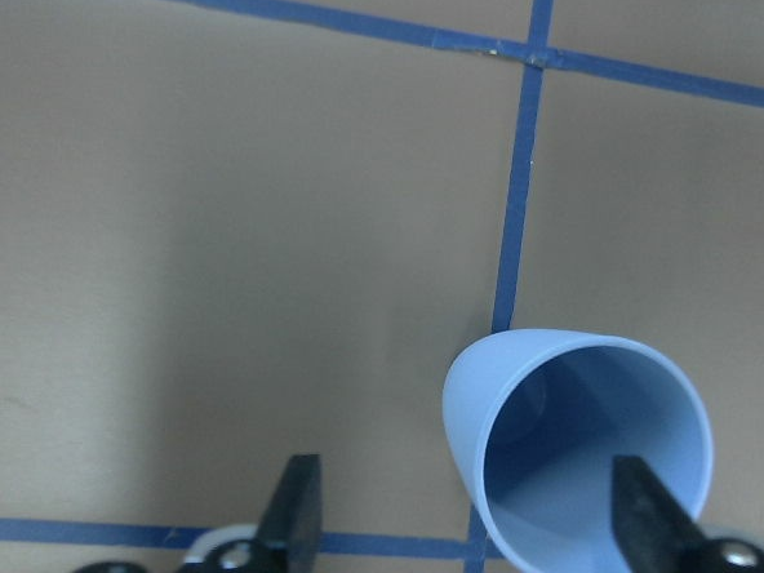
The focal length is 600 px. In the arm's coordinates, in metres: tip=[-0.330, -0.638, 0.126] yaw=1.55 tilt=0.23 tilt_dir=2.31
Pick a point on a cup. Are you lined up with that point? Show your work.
Cup: at (543, 404)
Spot straight below the gripper: (403, 400)
Error right in the picture ≈ 0.066 m
Error up in the picture ≈ -0.004 m
Picture right, in the arm's axes = (cos(yaw), sin(yaw)) = (cos(1.55), sin(1.55)) = (0.021, 1.000)
Picture up, in the arm's axes = (-sin(yaw), cos(yaw)) = (-1.000, 0.021)
Move = error right × picture right + error up × picture up = 0.066 × (0.021, 1.000) + (-0.004) × (-1.000, 0.021) = (0.005, 0.066) m
Goal = tip + move = (-0.330, -0.638) + (0.005, 0.066) = (-0.325, -0.572) m
Distance to move = √(0.005² + 0.066²) = 0.066 m
Lined up (within 0.02 m)? 0.066 ≥ 0.02, so no
